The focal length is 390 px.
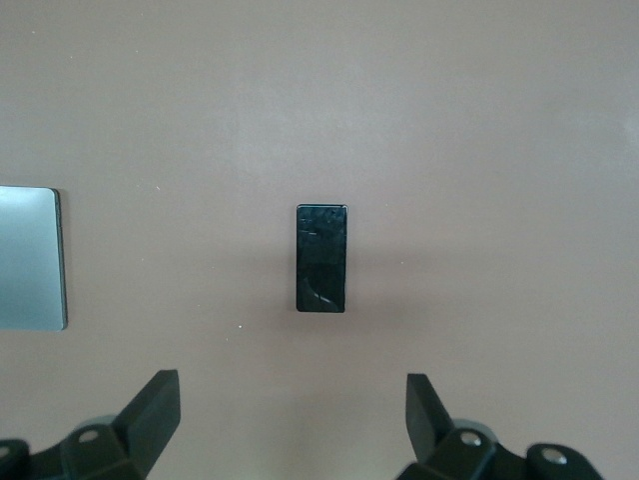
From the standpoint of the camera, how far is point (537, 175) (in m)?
0.544

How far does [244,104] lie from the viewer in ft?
1.744

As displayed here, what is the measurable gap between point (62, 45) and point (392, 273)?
55.6 centimetres

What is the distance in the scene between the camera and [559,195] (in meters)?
0.548

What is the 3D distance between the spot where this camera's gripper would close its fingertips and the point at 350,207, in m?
0.408

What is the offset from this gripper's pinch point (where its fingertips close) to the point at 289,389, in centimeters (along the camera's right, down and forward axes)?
(-4.0, 16.8, 43.0)

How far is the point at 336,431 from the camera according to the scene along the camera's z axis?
23.73 inches

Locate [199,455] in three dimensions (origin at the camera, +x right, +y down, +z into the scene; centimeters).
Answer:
(-19.5, 34.0, 60.9)

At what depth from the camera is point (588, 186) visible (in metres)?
0.546

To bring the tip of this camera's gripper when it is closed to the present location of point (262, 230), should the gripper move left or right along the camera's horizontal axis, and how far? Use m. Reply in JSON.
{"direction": "left", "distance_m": 0.076}

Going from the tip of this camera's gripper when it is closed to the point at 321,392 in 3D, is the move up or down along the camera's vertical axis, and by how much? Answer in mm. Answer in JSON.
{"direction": "down", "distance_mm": 173}

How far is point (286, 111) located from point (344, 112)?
0.081 metres

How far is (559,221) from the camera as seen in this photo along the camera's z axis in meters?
0.554

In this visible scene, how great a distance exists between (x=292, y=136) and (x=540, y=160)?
1.154ft

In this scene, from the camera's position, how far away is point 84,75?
527 mm

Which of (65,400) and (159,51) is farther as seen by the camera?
(65,400)

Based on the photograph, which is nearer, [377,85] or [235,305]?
[377,85]

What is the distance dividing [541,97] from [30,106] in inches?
27.91

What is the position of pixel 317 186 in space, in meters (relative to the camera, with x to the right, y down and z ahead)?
(-0.007, -0.078, 0.549)

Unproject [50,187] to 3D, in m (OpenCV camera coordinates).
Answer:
(-0.389, -0.077, 0.549)

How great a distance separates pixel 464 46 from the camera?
519 mm

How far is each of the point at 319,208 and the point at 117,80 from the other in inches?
12.99

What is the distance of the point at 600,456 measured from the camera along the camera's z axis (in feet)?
1.988

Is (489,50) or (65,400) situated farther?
(65,400)

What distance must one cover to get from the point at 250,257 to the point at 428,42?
38.7 cm
